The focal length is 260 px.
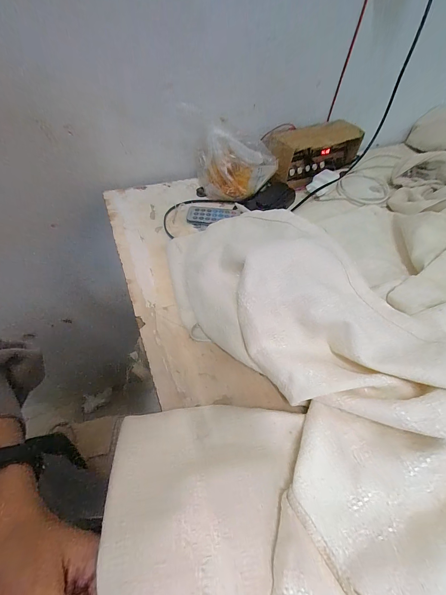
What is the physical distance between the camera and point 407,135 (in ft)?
1.96

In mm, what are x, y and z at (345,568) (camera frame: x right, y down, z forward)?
(77, 169, 162)

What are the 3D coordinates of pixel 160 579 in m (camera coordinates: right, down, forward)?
(-0.034, 0.154, 0.142)

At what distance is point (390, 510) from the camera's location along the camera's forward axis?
0.584ft

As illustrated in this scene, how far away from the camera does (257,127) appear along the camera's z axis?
50.8cm

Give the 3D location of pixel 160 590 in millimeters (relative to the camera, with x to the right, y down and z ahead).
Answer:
(-33, 157, 139)

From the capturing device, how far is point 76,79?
0.28m

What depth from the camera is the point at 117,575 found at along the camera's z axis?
0.14 m

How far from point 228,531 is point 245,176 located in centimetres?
43.8

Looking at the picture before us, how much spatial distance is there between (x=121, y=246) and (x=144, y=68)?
0.22 meters

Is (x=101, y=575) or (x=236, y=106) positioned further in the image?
(x=236, y=106)

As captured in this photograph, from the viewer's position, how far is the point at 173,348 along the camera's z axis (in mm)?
280

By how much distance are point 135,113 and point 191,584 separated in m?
0.43

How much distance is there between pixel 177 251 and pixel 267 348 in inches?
7.41

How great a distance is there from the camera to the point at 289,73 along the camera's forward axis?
39.0 centimetres

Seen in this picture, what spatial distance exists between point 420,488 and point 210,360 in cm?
18.7

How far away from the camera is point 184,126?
0.44 meters

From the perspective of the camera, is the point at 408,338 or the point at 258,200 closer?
the point at 408,338

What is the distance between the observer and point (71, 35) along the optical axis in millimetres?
214

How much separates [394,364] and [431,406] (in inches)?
1.41

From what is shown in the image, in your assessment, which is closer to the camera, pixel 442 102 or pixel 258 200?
pixel 258 200

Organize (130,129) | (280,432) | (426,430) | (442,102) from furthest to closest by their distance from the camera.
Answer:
(442,102) > (130,129) > (280,432) > (426,430)

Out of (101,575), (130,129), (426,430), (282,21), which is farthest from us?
(130,129)
